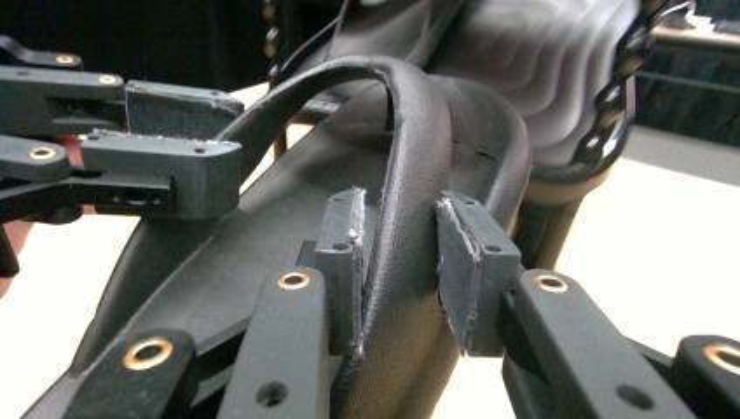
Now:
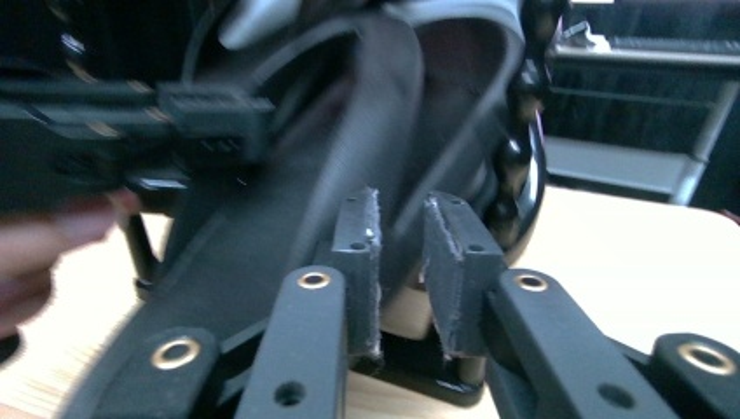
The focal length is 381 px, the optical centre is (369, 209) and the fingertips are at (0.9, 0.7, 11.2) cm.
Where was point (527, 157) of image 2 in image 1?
[623, 104]
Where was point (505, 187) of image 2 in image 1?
[599, 126]
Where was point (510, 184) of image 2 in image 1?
[602, 123]
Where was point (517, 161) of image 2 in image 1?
[613, 106]
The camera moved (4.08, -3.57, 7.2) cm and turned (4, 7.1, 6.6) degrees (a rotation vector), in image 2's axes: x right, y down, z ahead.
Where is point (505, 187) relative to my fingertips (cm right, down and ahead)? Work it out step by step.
Match in image 1: (599, 126)
Lens distortion: small
With the camera's turn undone = (599, 126) rotated by (-4, -7.1, -6.6) degrees = (528, 136)
Parallax in y = 136 - 187 = -51 px
Pixels from centre = 136 - 209 = -73 px
Depth = (focal length * move down - pixels from centre * move ahead) / parallax = (381 * (-3.57) - (-73) * 7.2) / (-51) = (-1360.17 - (-525.6)) / (-51) = -834.57 / (-51) = 16.4 cm
Right of the camera = (x - centre x) * depth / focal length = (505 - 369) * 16.4 / 381 = 5.9 cm
Down from the camera = (y - centre y) * depth / focal length = (187 - 209) * 16.4 / 381 = -0.9 cm
From the fingertips = (right, down, depth) - fingertips = (5.9, -0.9, 16.4) - (0.9, 0.7, 11.2) = (5.0, -1.6, 5.2) cm
Between the fingers? no
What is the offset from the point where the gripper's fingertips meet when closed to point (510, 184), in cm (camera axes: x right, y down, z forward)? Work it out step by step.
Match in image 1: (602, 123)
Lens distortion: small
With the camera's turn undone = (602, 123) rotated by (-4, -7.1, -6.6) degrees = (530, 133)
Parallax in y = 133 - 184 = -51 px
Pixels from centre = 133 - 209 = -76 px
Depth = (focal length * move down - pixels from centre * move ahead) / parallax = (381 * (-3.57) - (-76) * 7.2) / (-51) = (-1360.17 - (-547.2)) / (-51) = -812.97 / (-51) = 15.9 cm
Right of the camera = (x - centre x) * depth / focal length = (510 - 369) * 15.9 / 381 = 5.9 cm
Down from the camera = (y - centre y) * depth / focal length = (184 - 209) * 15.9 / 381 = -1.0 cm
From the fingertips = (right, down, depth) - fingertips = (5.9, -1.0, 15.9) - (0.9, 0.7, 11.2) = (5.0, -1.7, 4.7) cm
Between the fingers? no
